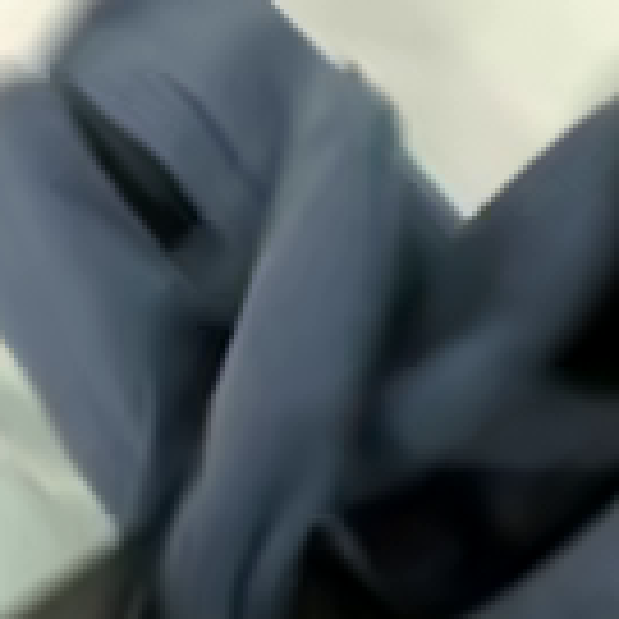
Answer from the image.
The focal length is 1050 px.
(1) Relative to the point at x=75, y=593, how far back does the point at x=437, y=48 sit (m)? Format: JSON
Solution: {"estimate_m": 0.13}
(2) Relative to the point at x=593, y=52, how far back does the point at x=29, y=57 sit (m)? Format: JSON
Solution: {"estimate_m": 0.04}
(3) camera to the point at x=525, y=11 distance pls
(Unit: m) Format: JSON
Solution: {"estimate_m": 0.28}
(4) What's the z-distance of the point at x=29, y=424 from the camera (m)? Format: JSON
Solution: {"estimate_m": 0.31}
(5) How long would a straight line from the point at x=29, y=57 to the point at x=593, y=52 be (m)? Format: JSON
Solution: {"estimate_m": 0.16}
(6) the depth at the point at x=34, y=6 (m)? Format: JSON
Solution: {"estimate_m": 0.32}
